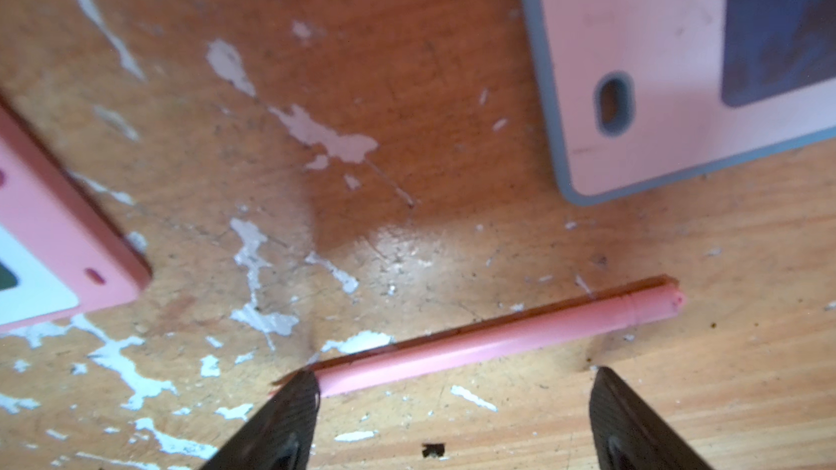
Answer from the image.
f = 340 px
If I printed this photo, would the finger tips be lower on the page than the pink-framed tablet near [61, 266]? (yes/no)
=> yes
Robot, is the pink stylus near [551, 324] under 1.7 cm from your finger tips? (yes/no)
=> no
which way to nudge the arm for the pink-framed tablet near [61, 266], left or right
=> left
